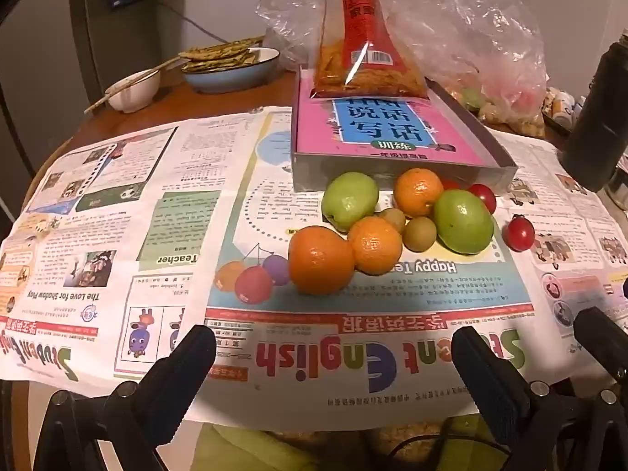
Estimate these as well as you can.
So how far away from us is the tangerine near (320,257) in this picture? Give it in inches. 6.3 in
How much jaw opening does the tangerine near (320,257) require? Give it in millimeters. 39 mm
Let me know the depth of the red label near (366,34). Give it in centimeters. 32.2 cm
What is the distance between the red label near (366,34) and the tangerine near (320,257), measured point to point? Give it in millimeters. 356 mm
